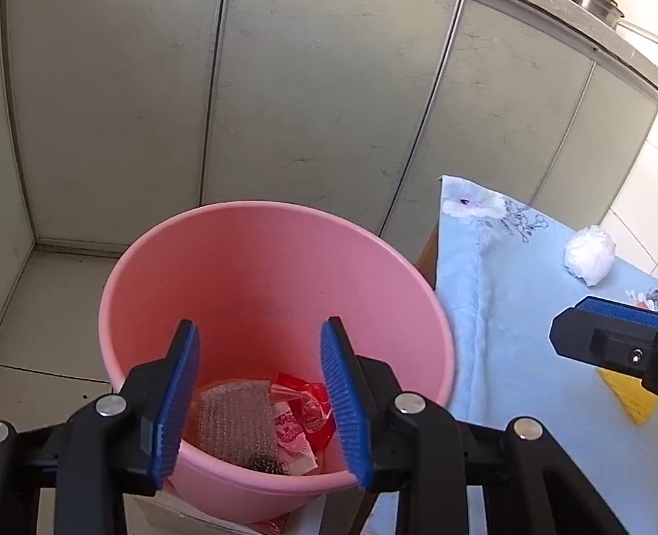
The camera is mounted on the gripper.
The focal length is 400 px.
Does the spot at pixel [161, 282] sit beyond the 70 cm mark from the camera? No
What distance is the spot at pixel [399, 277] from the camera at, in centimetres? 30.8
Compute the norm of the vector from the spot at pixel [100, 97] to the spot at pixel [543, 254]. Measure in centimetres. 70.2
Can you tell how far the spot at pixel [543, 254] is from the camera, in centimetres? 40.0
